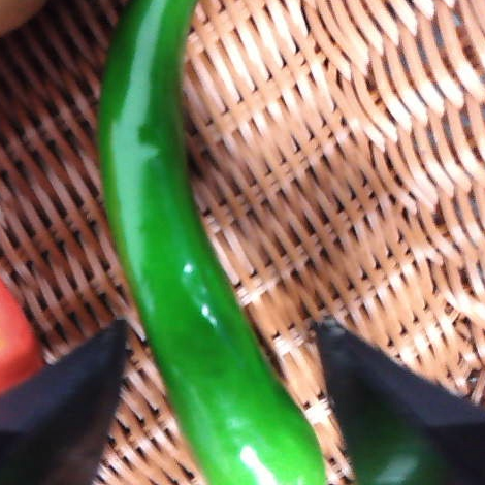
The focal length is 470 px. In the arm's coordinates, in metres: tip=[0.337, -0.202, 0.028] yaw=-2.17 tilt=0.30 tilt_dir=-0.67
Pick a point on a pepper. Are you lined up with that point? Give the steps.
Pepper: at (169, 247)
Where the gripper would land: (223, 332)
Error right in the picture ≈ -0.013 m
Error up in the picture ≈ 0.026 m
Picture right, in the arm's axes = (cos(yaw), sin(yaw)) = (cos(-2.17), sin(-2.17)) = (-0.564, -0.826)
Picture up, in the arm's axes = (-sin(yaw), cos(yaw)) = (0.826, -0.564)
Move = error right * picture right + error up * picture up = -0.013 * (-0.564, -0.826) + 0.026 * (0.826, -0.564) = (0.029, -0.004) m
New position = tip + move = (0.337, -0.202) + (0.029, -0.004) = (0.366, -0.206) m
Length of the move = sqrt(0.029^2 + (-0.004)^2) = 0.029 m
Lined up (within 0.02 m)? 0.029 >= 0.02, so no
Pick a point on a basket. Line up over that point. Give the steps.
Basket: at (381, 176)
Where the gripper would land: (223, 332)
Error right in the picture ≈ 0.045 m
Error up in the picture ≈ 0.044 m
Picture right, in the arm's axes = (cos(yaw), sin(yaw)) = (cos(-2.17), sin(-2.17)) = (-0.564, -0.826)
Picture up, in the arm's axes = (-sin(yaw), cos(yaw)) = (0.826, -0.564)
Move = error right * picture right + error up * picture up = 0.045 * (-0.564, -0.826) + 0.044 * (0.826, -0.564) = (0.011, -0.062) m
New position = tip + move = (0.337, -0.202) + (0.011, -0.062) = (0.348, -0.264) m
Length of the move = sqrt(0.011^2 + (-0.062)^2) = 0.063 m
Lined up before the move (within 0.02 m)? 0.063 >= 0.02, so no
